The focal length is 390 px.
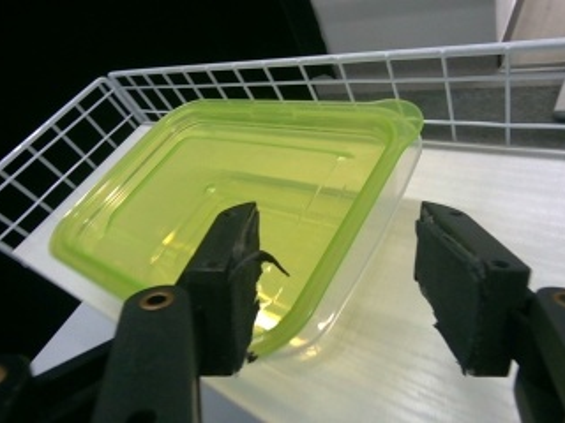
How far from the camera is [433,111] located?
1.47 metres

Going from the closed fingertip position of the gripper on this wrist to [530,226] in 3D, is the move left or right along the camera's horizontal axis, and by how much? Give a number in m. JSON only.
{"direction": "right", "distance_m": 0.083}

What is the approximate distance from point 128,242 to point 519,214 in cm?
18.0

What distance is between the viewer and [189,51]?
4.275 feet

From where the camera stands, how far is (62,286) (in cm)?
24.7

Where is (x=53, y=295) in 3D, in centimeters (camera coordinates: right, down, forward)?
(-65.7, 24.2, 114.4)

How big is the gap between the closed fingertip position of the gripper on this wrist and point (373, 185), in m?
0.02

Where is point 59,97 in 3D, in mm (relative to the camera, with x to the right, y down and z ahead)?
(-591, -303, 1053)

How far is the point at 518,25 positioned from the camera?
157.1cm

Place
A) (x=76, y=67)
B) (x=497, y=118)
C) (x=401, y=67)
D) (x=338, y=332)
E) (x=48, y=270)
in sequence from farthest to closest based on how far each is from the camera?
(x=401, y=67)
(x=497, y=118)
(x=76, y=67)
(x=48, y=270)
(x=338, y=332)

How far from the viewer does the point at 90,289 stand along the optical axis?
0.23 m

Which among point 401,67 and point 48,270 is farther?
point 401,67

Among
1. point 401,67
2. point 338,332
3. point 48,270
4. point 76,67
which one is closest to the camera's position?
point 338,332

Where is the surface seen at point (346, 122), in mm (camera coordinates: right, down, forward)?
(29, -39, 167)

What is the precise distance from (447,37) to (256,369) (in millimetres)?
1710

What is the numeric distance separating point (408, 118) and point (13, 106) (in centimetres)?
112.5

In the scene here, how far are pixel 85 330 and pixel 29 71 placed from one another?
0.79 m

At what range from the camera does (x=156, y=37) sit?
121.0cm

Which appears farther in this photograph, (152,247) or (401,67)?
(401,67)

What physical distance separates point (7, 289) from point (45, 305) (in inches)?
4.30

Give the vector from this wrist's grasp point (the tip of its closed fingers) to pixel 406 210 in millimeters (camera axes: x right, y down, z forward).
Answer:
(42, -7, 64)

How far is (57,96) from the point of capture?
1050 mm

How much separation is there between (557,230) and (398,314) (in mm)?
70

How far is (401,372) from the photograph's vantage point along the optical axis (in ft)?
0.43

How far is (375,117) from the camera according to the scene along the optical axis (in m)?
0.15

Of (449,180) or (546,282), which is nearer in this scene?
(546,282)

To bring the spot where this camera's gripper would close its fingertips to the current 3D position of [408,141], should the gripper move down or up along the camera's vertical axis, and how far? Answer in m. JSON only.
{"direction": "up", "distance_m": 0.031}
